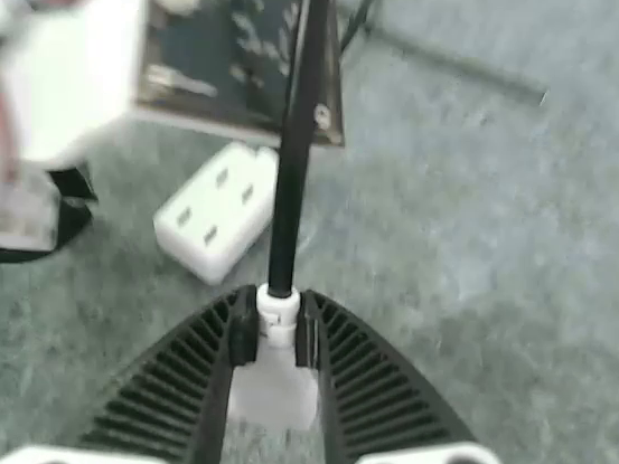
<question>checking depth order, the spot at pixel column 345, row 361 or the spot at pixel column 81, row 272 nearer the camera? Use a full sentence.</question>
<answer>Out of the spot at pixel column 345, row 361 and the spot at pixel column 81, row 272, closest to the camera is the spot at pixel column 345, row 361.</answer>
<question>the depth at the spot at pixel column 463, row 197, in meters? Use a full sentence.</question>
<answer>The z-distance from the camera to the spot at pixel column 463, row 197 is 0.222 meters.</answer>
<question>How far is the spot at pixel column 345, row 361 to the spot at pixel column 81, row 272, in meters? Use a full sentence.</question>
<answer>Taking depth into account, the spot at pixel column 345, row 361 and the spot at pixel column 81, row 272 are 0.132 meters apart.</answer>
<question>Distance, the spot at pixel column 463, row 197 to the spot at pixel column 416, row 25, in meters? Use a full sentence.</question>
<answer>A string stretched from the spot at pixel column 463, row 197 to the spot at pixel column 416, row 25 would measure 0.091 meters.</answer>
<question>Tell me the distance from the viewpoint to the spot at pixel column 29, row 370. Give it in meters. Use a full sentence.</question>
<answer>The distance from the camera to the spot at pixel column 29, row 370 is 0.181 meters.</answer>
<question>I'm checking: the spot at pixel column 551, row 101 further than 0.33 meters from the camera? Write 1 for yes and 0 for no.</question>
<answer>0</answer>
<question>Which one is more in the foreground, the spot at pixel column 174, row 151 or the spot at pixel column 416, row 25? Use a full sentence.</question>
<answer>The nearer to the camera, of the spot at pixel column 174, row 151 and the spot at pixel column 416, row 25, is the spot at pixel column 174, row 151.</answer>
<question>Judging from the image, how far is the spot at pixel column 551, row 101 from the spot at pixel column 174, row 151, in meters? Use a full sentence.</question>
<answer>The spot at pixel column 551, row 101 and the spot at pixel column 174, row 151 sit about 0.176 meters from each other.</answer>
